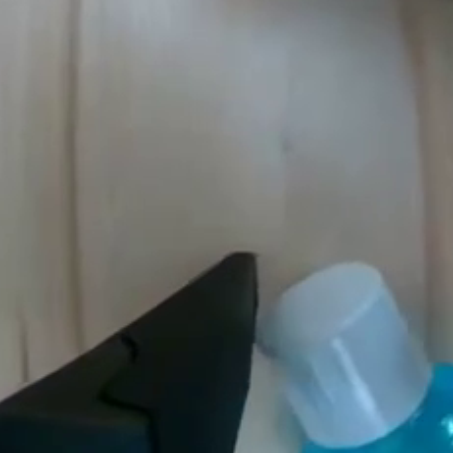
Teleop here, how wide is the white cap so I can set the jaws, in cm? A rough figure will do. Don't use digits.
Two centimetres

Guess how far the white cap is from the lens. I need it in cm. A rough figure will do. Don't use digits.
Ten centimetres

